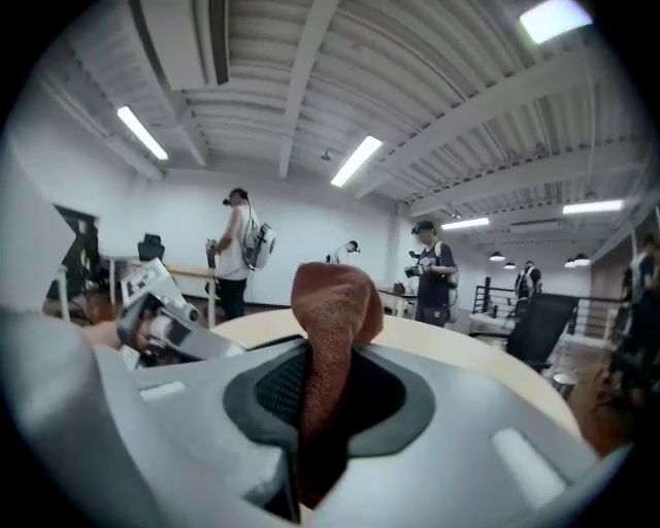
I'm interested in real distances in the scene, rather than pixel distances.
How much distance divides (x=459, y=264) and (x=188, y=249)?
7802 millimetres

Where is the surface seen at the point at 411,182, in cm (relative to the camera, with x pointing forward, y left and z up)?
(298.7, -177.9, 183.8)

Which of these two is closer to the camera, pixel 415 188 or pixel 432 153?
pixel 432 153

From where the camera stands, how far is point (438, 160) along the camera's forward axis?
2104 mm

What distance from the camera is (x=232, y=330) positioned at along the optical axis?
443mm

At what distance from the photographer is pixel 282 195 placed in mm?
3147

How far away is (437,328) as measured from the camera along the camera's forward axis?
640 millimetres

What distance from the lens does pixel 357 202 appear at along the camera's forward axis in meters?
3.700

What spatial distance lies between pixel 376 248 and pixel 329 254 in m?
1.308

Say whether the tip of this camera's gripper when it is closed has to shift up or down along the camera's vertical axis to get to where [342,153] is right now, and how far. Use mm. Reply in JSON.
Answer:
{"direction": "up", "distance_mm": 2102}

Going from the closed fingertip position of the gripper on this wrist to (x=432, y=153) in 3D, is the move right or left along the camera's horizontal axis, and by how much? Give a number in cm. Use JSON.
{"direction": "right", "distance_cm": 169.0}

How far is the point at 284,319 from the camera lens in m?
0.631

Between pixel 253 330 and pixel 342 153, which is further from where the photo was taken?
pixel 342 153

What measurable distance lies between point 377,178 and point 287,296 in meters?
3.048

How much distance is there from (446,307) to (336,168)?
125.10 inches

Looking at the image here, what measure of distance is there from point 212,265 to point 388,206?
430.4 centimetres

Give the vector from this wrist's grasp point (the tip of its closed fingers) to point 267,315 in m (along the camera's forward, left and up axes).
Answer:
(0.531, 0.273, -0.167)

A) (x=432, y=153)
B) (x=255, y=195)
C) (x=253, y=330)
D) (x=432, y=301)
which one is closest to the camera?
(x=253, y=330)

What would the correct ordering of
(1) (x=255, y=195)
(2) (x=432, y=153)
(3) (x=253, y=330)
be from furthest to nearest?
(1) (x=255, y=195) → (2) (x=432, y=153) → (3) (x=253, y=330)

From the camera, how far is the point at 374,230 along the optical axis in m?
3.903

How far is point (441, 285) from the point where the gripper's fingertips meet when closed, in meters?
1.750

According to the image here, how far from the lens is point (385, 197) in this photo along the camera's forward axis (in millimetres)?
3957

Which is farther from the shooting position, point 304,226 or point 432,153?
point 304,226

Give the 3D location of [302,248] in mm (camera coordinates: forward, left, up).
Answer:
(3331, 628, 366)

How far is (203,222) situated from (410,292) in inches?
162.14

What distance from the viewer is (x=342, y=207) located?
3.588 meters

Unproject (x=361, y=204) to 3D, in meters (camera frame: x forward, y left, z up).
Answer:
(3.743, -0.752, 1.519)
